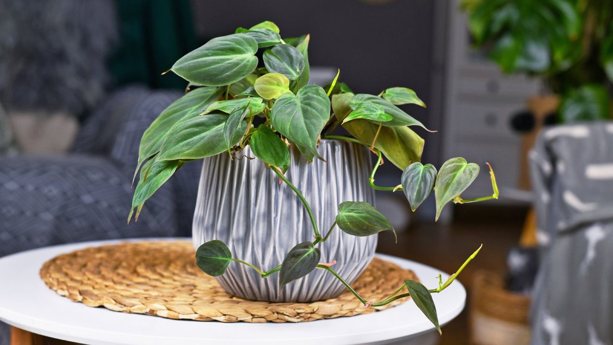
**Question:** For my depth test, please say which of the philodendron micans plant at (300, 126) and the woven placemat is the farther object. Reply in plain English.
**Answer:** The woven placemat is more distant.

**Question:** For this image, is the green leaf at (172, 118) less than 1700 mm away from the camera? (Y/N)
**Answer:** Y

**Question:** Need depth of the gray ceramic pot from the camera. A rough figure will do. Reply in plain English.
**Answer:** Somewhere near 801 mm.

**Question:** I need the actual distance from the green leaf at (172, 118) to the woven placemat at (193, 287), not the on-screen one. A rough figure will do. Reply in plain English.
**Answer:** About 177 mm.

